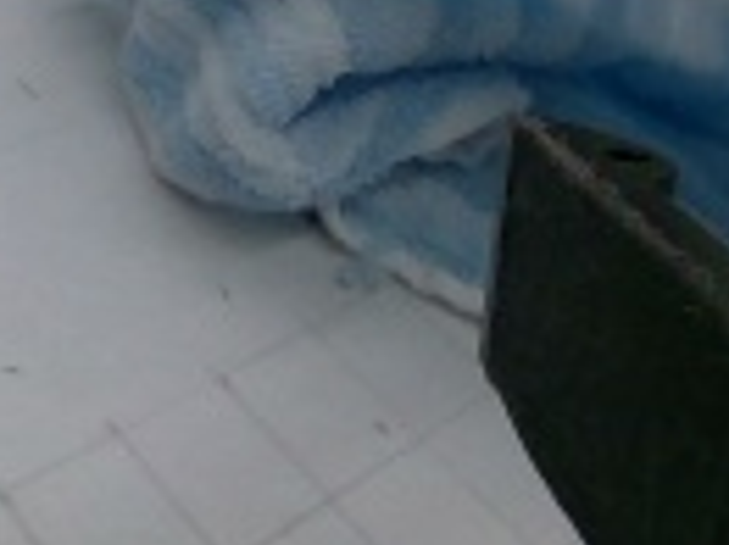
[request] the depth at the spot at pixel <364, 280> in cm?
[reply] 20.9
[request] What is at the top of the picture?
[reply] A blue and white cloth
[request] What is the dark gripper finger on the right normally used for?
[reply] It is used for gripping and picking up objects.
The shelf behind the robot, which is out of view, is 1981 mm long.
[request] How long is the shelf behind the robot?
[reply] The shelf behind the robot is 1981 mm long.
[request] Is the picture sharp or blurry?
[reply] Blurry and low in detail
